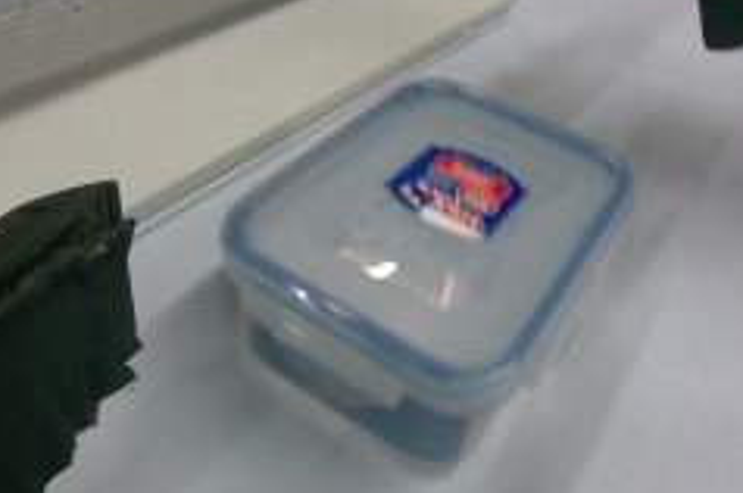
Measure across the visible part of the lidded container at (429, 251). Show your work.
True size ~ 12.8 cm
Edge pixels: (320, 426), (485, 96)
Size in the image = sqrt((485 - 320)**2 + (426 - 96)**2) = 369 px
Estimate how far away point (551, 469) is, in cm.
19.5
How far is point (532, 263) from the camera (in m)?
0.19
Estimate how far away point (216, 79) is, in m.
0.31
